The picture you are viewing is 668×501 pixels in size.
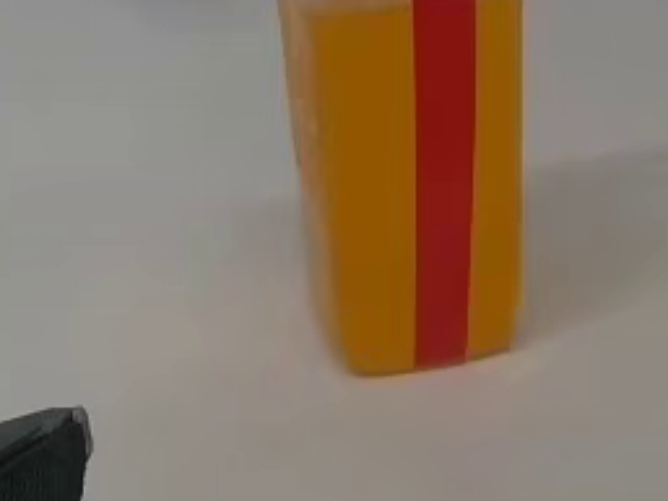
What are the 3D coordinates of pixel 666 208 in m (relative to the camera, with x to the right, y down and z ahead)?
(0.091, -0.011, 0.282)

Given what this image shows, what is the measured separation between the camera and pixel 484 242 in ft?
0.693

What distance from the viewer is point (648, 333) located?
235 millimetres

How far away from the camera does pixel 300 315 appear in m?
0.256

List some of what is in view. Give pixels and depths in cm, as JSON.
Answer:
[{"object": "orange drink", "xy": [406, 164], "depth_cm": 20.0}]

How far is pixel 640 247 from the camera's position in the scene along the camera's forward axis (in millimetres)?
266

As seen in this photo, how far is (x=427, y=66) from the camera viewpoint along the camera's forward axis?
0.629ft

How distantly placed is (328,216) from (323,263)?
0.046ft

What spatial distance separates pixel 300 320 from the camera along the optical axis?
0.254 metres

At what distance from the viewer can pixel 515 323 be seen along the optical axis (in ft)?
0.743

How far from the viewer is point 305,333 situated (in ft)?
0.818

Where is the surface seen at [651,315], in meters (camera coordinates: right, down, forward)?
(0.075, 0.016, 0.241)
